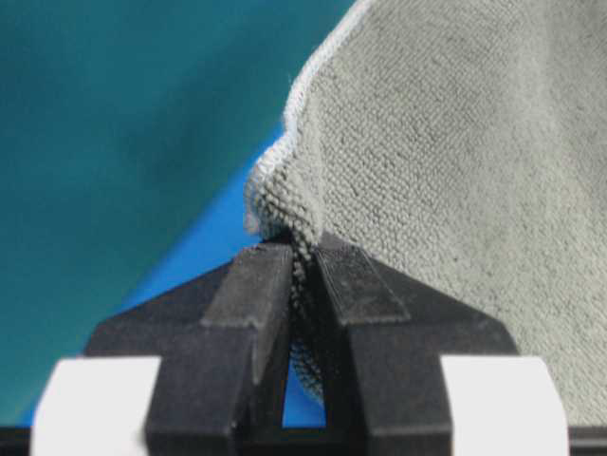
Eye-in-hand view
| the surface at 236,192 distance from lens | 0.304 metres. |
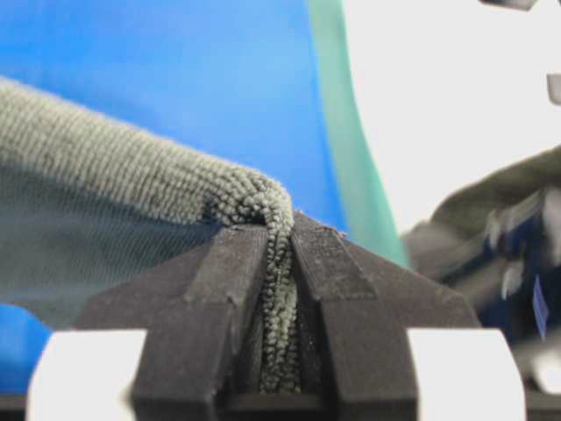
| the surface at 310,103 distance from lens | 0.498 metres. |
